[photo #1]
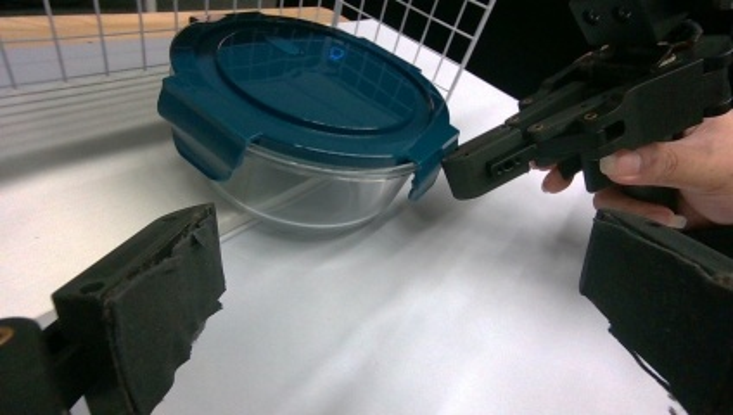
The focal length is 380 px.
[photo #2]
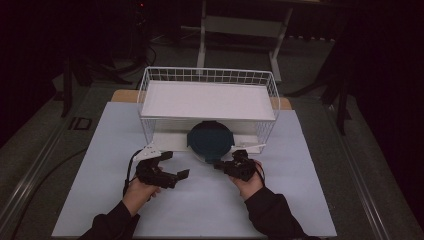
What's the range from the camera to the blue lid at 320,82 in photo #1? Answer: 20.9 cm.
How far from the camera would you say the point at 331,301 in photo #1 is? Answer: 19.7 cm.
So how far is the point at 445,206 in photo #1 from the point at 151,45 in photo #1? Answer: 27.7 cm.
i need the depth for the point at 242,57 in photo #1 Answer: 19.8 cm.
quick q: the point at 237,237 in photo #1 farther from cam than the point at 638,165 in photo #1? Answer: Yes.
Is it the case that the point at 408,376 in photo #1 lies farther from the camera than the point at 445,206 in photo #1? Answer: No.
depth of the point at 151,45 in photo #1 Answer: 31.2 cm.
